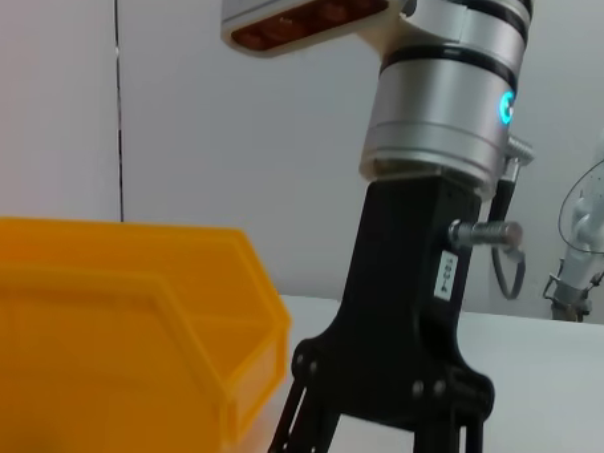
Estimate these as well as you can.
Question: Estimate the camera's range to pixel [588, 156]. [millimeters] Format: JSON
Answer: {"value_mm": 2083}

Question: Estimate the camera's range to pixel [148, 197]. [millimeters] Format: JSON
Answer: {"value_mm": 889}

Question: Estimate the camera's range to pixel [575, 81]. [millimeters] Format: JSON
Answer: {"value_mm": 2049}

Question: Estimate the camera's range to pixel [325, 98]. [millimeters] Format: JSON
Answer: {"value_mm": 825}

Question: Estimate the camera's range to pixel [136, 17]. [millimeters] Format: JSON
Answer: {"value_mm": 854}

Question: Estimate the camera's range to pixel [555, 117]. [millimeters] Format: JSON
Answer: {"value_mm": 2075}

